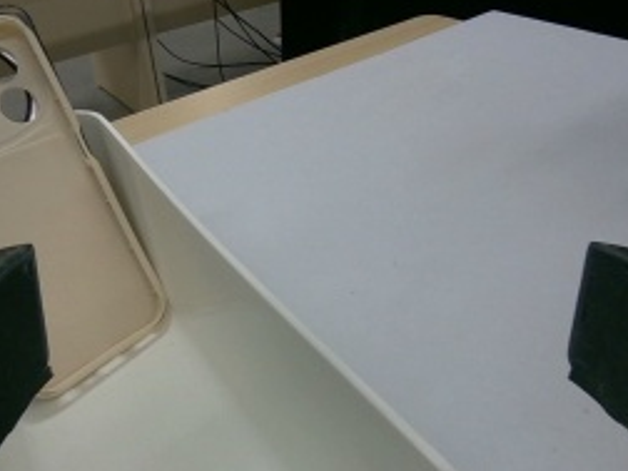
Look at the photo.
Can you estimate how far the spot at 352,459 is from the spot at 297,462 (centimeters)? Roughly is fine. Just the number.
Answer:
5
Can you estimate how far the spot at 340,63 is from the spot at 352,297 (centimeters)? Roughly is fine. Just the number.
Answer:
39
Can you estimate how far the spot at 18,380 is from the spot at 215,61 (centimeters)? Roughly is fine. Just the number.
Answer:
232
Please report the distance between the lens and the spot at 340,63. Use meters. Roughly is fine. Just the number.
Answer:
0.62
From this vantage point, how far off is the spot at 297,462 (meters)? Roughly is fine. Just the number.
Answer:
0.21
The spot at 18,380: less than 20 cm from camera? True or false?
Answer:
True
